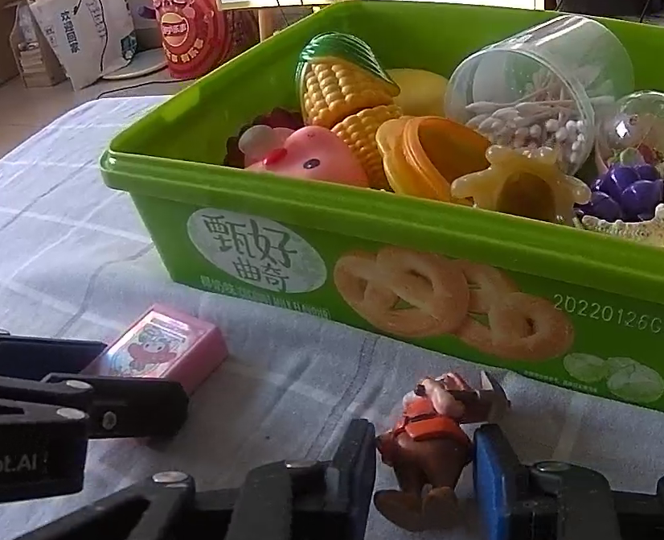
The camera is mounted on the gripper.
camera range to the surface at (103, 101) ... 51.6 centimetres
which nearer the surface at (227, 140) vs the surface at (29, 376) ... The surface at (29, 376)
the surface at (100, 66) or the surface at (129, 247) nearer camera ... The surface at (129, 247)
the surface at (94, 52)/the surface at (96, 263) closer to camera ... The surface at (96, 263)
